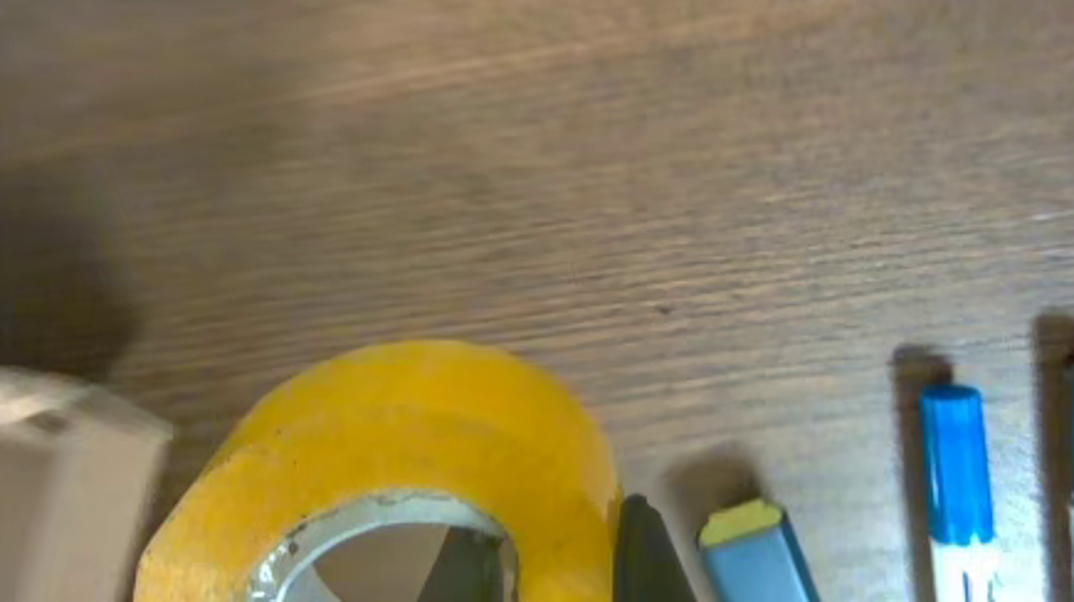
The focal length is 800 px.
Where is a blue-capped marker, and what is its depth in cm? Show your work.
Pixel: (966, 556)
Endpoints: (933, 545), (994, 540)
Apparent size = sqrt((994 - 933)**2 + (545 - 540)**2) = 61 px
True size ~ 1.4 cm
Depth = focal length * true size / apparent size = 800 * 1.4 / 61 = 18.4 cm
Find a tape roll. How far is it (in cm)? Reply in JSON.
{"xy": [433, 425], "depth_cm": 8.0}
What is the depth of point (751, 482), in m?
0.214
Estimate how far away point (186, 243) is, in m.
0.220
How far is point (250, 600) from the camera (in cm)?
8.6
